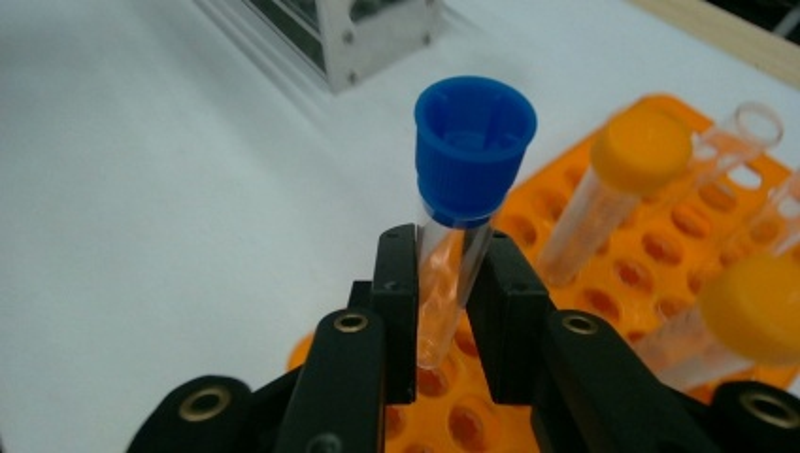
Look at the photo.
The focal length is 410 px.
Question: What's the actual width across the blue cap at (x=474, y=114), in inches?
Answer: About 0.6in.

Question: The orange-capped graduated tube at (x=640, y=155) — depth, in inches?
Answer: About 3.8in.

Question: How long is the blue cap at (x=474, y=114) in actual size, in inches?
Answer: About 0.9in.

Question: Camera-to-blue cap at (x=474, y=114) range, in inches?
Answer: About 2.4in.

